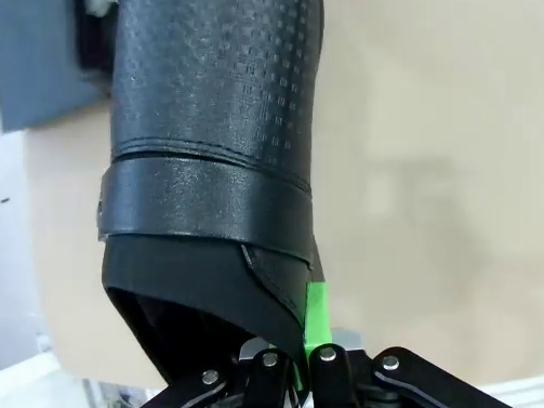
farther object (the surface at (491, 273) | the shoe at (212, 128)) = the surface at (491, 273)
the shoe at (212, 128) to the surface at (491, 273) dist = 38 centimeters
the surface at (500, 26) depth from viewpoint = 35 centimeters
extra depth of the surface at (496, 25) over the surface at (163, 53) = 26 centimeters
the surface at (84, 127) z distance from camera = 50 centimeters
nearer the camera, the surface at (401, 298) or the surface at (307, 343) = the surface at (307, 343)
